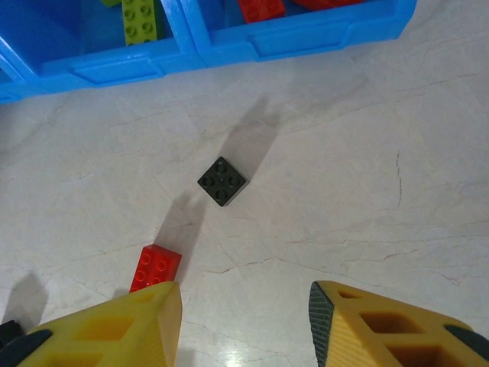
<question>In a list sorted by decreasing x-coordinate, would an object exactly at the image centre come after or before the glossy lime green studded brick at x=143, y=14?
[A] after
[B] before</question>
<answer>B</answer>
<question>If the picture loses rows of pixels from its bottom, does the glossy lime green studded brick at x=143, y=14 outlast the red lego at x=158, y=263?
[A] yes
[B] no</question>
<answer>A</answer>
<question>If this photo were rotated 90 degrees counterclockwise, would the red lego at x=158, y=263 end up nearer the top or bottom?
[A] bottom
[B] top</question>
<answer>A</answer>
